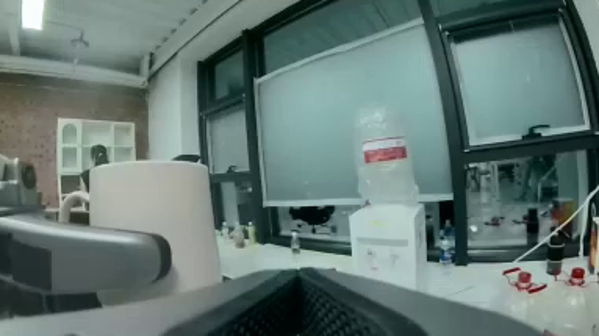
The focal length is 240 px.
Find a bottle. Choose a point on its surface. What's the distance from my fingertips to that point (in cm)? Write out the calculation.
Where the fingertips would meet: pixel (281, 265), depth ≈ 10.7 cm
Bottle: pixel (380, 144), depth ≈ 98.8 cm
Ahead = object depth - fingertip depth = 98.8 - 10.7 = 88.1 cm
Right of the fingertips ≈ 37.4 cm
Down from the fingertips ≈ -9.7 cm
Distance = √(ahead² + right² + down²) = √(88.1² + 37.4² + (-9.7)²) = 96.2 cm
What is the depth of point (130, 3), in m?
1.836
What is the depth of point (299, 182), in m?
1.986
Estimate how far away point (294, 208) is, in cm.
210.4
